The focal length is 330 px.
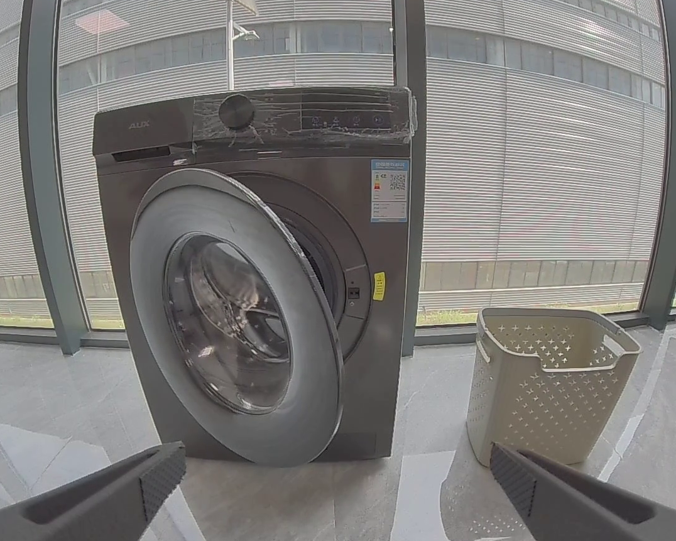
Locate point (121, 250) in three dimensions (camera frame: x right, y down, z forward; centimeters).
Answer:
(-42.1, -4.2, 56.5)

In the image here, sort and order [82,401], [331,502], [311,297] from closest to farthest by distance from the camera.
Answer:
[311,297], [331,502], [82,401]

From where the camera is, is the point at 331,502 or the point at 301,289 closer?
the point at 301,289

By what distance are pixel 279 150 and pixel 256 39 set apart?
83.7 cm

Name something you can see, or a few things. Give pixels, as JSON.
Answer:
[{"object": "washing machine", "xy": [267, 279]}]

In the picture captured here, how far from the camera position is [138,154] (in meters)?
0.51

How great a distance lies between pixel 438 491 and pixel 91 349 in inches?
58.69

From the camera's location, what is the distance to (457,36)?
986 millimetres

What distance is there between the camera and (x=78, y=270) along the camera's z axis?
123.2cm

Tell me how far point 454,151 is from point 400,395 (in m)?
0.88

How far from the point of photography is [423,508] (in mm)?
613

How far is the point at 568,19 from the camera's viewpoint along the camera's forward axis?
37.98 inches

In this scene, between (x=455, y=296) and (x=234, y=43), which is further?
(x=455, y=296)

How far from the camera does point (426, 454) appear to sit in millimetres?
765

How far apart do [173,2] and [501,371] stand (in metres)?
1.60

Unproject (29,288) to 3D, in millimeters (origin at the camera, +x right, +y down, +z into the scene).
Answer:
(-1530, 76, 1234)

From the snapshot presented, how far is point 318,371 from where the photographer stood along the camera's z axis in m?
0.35

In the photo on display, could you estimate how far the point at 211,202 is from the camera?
380mm
